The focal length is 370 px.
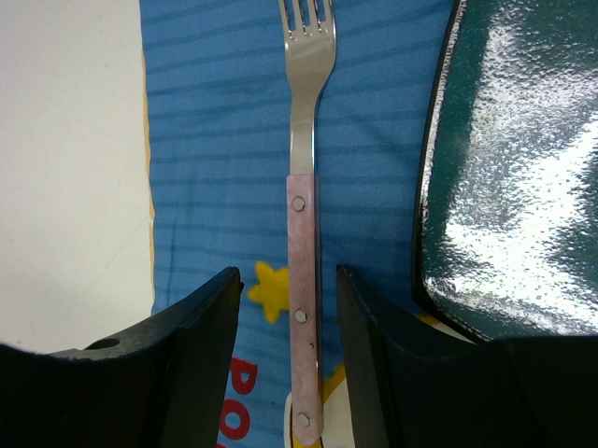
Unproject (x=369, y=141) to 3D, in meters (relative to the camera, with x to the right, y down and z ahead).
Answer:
(0.026, -0.033, 0.142)

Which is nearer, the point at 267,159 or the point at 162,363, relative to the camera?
the point at 162,363

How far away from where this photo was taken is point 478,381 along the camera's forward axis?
0.037 m

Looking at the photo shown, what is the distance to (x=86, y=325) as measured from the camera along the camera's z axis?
0.834ft

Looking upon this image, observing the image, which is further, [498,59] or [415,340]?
[498,59]

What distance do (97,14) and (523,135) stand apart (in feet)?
0.833

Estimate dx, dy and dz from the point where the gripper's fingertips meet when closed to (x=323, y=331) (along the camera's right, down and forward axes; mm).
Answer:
(15, 25, 7)

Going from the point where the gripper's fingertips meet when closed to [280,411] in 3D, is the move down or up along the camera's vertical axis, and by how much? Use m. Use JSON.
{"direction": "down", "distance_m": 0.065}

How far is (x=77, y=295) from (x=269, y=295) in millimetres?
171

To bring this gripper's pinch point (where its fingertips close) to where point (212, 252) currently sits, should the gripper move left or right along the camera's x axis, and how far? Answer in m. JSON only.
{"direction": "left", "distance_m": 0.039}

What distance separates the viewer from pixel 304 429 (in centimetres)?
16.0

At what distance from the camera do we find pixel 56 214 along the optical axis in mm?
268

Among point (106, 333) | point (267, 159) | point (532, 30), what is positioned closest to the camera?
point (532, 30)

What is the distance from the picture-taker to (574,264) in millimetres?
109

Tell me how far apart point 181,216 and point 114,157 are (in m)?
0.073

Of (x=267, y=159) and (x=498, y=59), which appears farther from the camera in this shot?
(x=267, y=159)

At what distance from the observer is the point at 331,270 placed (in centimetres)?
15.4

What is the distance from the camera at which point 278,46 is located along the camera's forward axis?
0.158 metres

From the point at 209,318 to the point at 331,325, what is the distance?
69mm

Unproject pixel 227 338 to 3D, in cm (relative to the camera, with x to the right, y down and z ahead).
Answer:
(-2.4, 3.6, 12.0)

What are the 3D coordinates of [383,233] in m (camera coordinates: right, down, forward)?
(0.031, 0.003, 0.140)

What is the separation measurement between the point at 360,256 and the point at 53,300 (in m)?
0.252

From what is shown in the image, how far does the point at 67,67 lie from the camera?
0.827ft

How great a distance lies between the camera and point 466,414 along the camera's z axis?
40 mm

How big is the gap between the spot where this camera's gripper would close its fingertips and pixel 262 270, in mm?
25

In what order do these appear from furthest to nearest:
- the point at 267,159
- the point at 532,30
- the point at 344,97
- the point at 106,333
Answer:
the point at 106,333, the point at 267,159, the point at 344,97, the point at 532,30

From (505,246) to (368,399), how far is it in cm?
7.0
